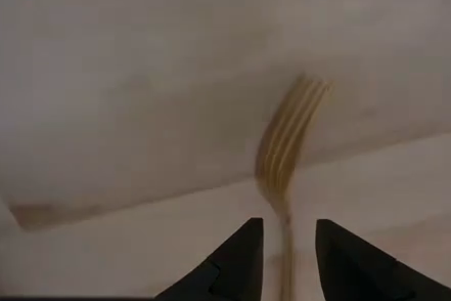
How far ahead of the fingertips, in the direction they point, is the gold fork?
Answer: 5.0 cm
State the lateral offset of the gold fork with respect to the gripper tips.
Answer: 0.3 cm to the left
